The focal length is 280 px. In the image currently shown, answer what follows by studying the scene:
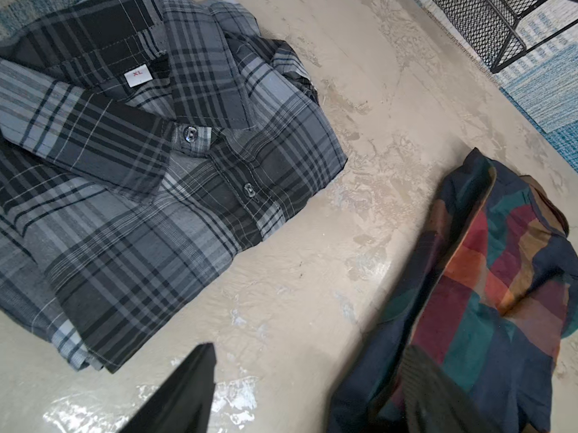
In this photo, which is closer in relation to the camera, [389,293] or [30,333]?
[30,333]

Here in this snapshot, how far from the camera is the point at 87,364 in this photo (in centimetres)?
21.0

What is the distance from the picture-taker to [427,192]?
37.1 centimetres

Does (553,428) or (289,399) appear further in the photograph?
(553,428)

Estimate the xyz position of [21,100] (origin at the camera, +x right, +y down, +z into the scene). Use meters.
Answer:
(-0.181, -0.075, 0.201)

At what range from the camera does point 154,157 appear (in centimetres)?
23.3

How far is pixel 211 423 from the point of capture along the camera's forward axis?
24.8 centimetres

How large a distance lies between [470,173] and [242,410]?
36.3 centimetres

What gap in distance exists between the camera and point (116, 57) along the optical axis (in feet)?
0.768

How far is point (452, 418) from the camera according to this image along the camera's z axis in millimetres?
69

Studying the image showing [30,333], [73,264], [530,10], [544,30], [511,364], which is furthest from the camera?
[544,30]

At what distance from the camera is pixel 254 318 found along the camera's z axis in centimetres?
27.1

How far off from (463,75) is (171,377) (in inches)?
21.54

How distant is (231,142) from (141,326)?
5.93 inches

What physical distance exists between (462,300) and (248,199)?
25.2 cm

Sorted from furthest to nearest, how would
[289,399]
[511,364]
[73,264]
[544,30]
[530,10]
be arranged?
[544,30]
[530,10]
[511,364]
[289,399]
[73,264]

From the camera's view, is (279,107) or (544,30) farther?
(544,30)

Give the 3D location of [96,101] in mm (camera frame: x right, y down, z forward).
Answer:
(-140, -80, 213)

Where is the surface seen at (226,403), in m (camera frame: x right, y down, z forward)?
(-0.051, 0.147, 0.253)

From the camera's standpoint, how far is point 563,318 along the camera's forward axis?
0.378 meters

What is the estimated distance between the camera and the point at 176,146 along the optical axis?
24.2 centimetres

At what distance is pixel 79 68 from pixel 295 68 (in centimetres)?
17.4

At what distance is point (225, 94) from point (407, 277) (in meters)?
0.260
